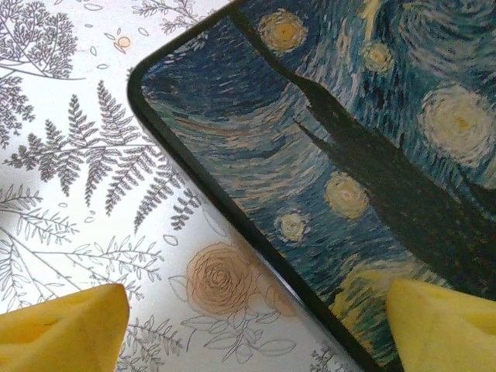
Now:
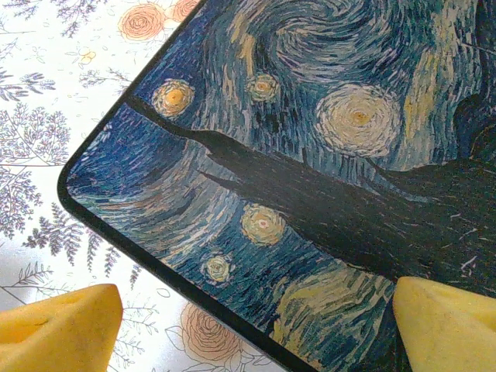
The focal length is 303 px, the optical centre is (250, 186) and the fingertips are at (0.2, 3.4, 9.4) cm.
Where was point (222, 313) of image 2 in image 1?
[285, 272]
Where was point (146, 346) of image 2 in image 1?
[146, 292]
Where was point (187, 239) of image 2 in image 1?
[266, 186]
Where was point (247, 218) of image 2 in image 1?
[332, 184]
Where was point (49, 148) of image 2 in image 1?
[47, 55]
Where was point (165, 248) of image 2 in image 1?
[241, 188]
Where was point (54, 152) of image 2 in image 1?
[54, 62]
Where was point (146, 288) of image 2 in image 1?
[153, 233]
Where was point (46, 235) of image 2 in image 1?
[35, 157]
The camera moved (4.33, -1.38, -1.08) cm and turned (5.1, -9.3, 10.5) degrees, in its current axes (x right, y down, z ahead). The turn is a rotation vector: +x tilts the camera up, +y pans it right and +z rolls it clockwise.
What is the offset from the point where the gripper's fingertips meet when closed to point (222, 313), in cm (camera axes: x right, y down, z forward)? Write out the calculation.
Match in image 1: (285, 272)
Lens distortion: small
Without the rotation = (285, 272) rotated by (-5.1, 9.3, -10.5) degrees = (357, 293)
Shift in x = 357 - 222 = 135 px
Pixels from centre = 357 - 250 = 107 px
Depth = (focal length * move right - pixels from centre * move ahead) / shift = (303 * 4.33 - 107 * (-1.08)) / 135 = (1311.99 - (-115.56)) / 135 = 1427.55 / 135 = 10.6 cm
Right of the camera = (x - centre x) * depth / focal length = (222 - 250) * 10.6 / 303 = -1.0 cm
Down from the camera = (y - centre y) * depth / focal length = (313 - 186) * 10.6 / 303 = 4.4 cm
Offset = (right, down, depth) - fingertips = (-1.0, 4.4, 10.6) - (0.2, 3.4, 9.4) = (-1.2, 1.0, 1.2) cm
Is that point where the fingertips would close? maybe
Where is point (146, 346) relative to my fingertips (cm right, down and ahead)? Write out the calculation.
Match in image 1: (146, 292)
Lens distortion: small
Without the rotation = (146, 292) rotated by (-5.1, 9.3, -10.5) degrees = (219, 332)
Shift in x = 219 - 146 = 73 px
Pixels from centre = 219 - 250 = -31 px
Depth = (focal length * move right - pixels from centre * move ahead) / shift = (303 * 4.33 - (-31) * (-1.08)) / 73 = (1311.99 - 33.48) / 73 = 1278.51 / 73 = 17.5 cm
Right of the camera = (x - centre x) * depth / focal length = (146 - 250) * 17.5 / 303 = -6.0 cm
Down from the camera = (y - centre y) * depth / focal length = (346 - 186) * 17.5 / 303 = 9.2 cm
Offset = (right, down, depth) - fingertips = (-6.0, 9.2, 17.5) - (0.2, 3.4, 9.4) = (-6.2, 5.8, 8.1) cm
Is that point where the fingertips would close? no
